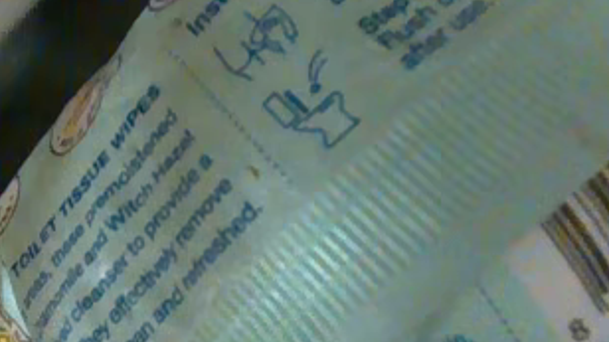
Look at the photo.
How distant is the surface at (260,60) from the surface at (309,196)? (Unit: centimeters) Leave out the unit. 1.5
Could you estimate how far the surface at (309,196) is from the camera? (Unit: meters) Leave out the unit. 0.062
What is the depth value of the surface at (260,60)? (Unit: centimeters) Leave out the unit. 6.5
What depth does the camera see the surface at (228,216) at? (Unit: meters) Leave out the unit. 0.063
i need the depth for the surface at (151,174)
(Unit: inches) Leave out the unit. 2.6
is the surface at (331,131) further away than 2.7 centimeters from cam Yes.
